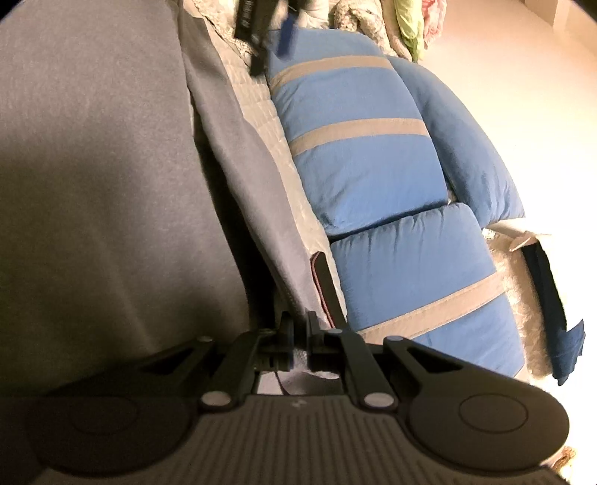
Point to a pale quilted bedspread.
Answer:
(285,163)

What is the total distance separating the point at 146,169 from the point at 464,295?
0.492 meters

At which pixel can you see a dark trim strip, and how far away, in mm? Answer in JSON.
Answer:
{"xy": [328, 287], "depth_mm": 390}

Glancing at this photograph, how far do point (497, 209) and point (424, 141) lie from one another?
11.11 inches

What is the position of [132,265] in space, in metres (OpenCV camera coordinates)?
(-0.061, 0.005, 0.091)

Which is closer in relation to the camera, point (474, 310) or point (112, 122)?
point (112, 122)

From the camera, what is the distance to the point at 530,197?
667 mm

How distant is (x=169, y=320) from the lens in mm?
95

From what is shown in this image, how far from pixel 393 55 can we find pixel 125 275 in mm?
1068

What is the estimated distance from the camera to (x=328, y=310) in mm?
364

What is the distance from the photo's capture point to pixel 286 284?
141 mm

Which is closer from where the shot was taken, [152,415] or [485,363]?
[152,415]

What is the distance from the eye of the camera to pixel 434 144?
2.012 feet

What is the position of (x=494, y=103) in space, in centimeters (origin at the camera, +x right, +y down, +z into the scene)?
(76.6, -58.0, 74.9)

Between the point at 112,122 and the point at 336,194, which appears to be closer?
the point at 112,122

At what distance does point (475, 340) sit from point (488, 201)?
353 mm

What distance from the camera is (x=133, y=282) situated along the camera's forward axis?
0.089 meters

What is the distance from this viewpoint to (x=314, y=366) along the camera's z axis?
94 mm

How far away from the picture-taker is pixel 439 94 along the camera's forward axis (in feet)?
2.069
